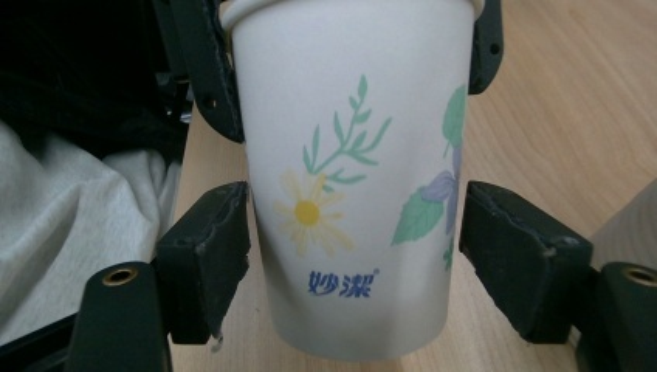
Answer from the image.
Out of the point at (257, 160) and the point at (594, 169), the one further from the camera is the point at (594, 169).
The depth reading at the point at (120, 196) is 23.6 cm.
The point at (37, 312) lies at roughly 17.5 cm from the camera.
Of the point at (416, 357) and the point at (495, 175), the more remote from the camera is the point at (495, 175).
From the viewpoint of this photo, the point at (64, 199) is 21.1 cm away.
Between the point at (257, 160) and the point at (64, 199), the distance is 19.7 cm.
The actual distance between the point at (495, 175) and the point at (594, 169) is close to 5.9 cm.
